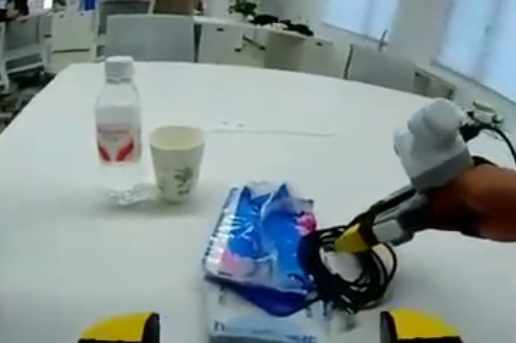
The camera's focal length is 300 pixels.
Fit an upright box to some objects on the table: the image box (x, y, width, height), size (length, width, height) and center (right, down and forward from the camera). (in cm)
- blue tissue pack: [203, 182, 113, 135]; [14.6, 10.4, 5.2]; [0.7, 7.0, 30.9] cm

